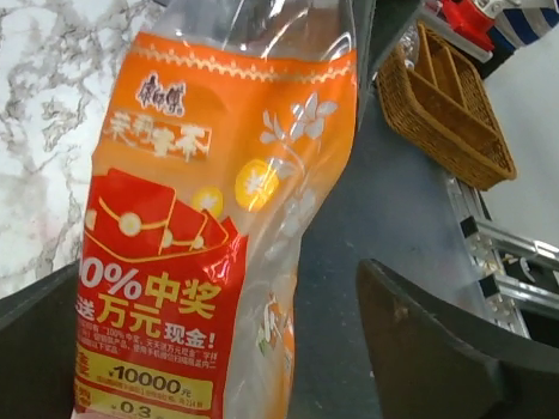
How far is the point at (526, 131) from me, looking through this camera? Reply in plain English. Estimated at 253.9 cm.
How far is the point at (328, 299) from me, looking through this camera? Reply in plain English. Estimated at 55.4 cm.
How far is the point at (17, 6) from me, looking through this camera? Reply in plain English. Estimated at 52.9 cm.
